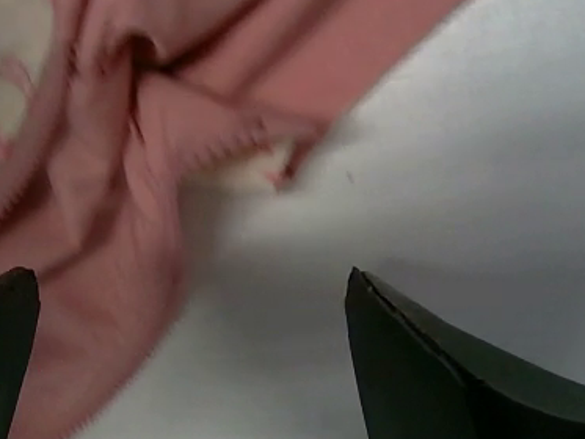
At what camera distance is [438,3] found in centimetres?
17.3

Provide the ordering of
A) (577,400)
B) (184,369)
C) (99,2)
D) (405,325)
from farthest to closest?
(184,369)
(99,2)
(405,325)
(577,400)

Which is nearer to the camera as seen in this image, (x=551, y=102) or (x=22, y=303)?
(x=22, y=303)

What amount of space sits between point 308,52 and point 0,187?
0.336 ft

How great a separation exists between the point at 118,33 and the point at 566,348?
150mm

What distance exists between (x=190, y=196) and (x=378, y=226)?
0.062 metres

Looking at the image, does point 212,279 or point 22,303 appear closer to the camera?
point 22,303

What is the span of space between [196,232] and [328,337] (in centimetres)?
5.5

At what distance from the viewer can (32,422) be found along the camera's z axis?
0.766 ft

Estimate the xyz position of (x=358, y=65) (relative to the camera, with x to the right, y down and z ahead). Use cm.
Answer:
(1.8, -4.5, 18.1)

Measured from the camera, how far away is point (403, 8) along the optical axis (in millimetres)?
175

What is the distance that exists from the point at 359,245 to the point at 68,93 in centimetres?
9.7

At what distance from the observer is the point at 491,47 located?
17.3 centimetres

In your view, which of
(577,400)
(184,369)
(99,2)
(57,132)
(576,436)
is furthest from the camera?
(184,369)

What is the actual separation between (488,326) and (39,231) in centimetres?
14.3

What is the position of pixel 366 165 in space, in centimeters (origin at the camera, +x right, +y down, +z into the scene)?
(2.1, -1.6, 18.7)

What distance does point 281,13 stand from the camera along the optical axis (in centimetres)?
17.0

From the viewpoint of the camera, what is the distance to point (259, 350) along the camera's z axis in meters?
0.208

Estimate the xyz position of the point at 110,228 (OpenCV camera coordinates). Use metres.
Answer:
(-0.062, 0.003, 0.206)

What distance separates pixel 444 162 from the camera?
0.596ft

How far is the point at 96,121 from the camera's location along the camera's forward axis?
0.169 m

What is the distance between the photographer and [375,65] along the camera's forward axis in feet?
0.592

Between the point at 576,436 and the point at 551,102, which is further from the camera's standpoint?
the point at 551,102
